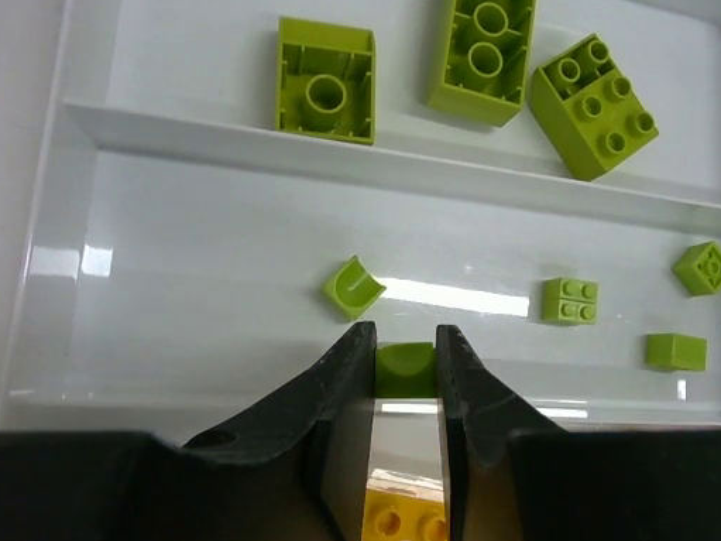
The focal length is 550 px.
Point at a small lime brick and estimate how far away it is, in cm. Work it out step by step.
Position in the image: (353, 288)
Edge pixels: (336, 271), (370, 305)
Apparent size = sqrt((370 - 336)^2 + (305 - 271)^2) = 48 px
Physical size: about 1.6 cm
Distance from the camera = focal length * physical size / apparent size = 550 * 1.6 / 48 = 18.3 cm
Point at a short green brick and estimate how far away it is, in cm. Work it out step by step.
Position in the image: (669, 352)
Edge pixels: (675, 334), (675, 369)
Apparent size = 369 - 334 = 35 px
Physical size: about 1.3 cm
Distance from the camera = focal length * physical size / apparent size = 550 * 1.3 / 35 = 20.4 cm
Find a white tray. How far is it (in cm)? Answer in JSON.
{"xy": [189, 229], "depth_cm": 18.1}
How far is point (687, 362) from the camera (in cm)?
21.2
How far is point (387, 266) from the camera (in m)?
0.199
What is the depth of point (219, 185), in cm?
18.6
